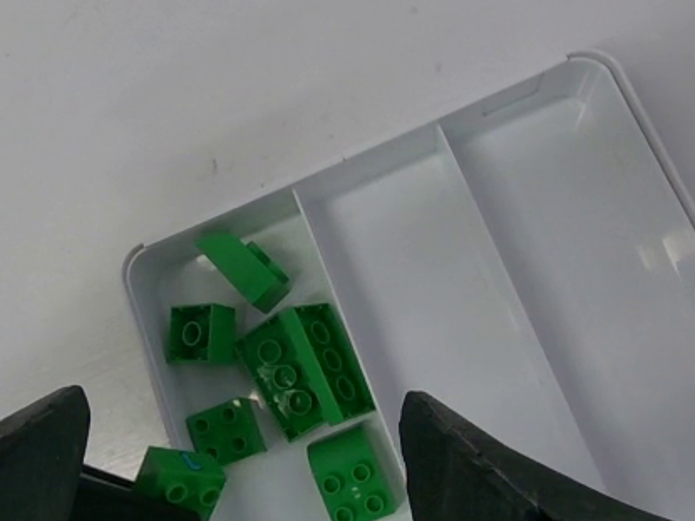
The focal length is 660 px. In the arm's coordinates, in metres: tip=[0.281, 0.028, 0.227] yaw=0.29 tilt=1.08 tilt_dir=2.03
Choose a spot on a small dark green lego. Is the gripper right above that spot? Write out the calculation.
Small dark green lego: pixel (354, 488)
Going straight down, the gripper lands at: (375, 429)
Error right in the picture: about -0.009 m
Error up in the picture: about -0.030 m
Picture right, in the arm's axes = (cos(yaw), sin(yaw)) = (cos(0.29), sin(0.29)) = (0.958, 0.286)
Picture up, in the arm's axes = (-sin(yaw), cos(yaw)) = (-0.286, 0.958)
Move = error right * picture right + error up * picture up = -0.009 * (0.958, 0.286) + (-0.030) * (-0.286, 0.958) = (0.000, -0.031) m
Target = tip + move = (0.281, 0.028) + (0.000, -0.031) = (0.281, -0.003) m
Distance to move = sqrt(0.000^2 + (-0.031)^2) = 0.031 m
Lined up (within 0.02 m)? 0.031 >= 0.02, so no
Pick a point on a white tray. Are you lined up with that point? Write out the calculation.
White tray: pixel (509, 260)
Going straight down, the gripper lands at: (375, 429)
Error right in the picture: about 0.071 m
Error up in the picture: about 0.087 m
Picture right, in the arm's axes = (cos(yaw), sin(yaw)) = (cos(0.29), sin(0.29)) = (0.958, 0.286)
Picture up, in the arm's axes = (-sin(yaw), cos(yaw)) = (-0.286, 0.958)
Move = error right * picture right + error up * picture up = 0.071 * (0.958, 0.286) + 0.087 * (-0.286, 0.958) = (0.043, 0.104) m
Target = tip + move = (0.281, 0.028) + (0.043, 0.104) = (0.324, 0.132) m
Distance to move = sqrt(0.043^2 + 0.104^2) = 0.113 m
Lined up (within 0.02 m)? 0.113 >= 0.02, so no
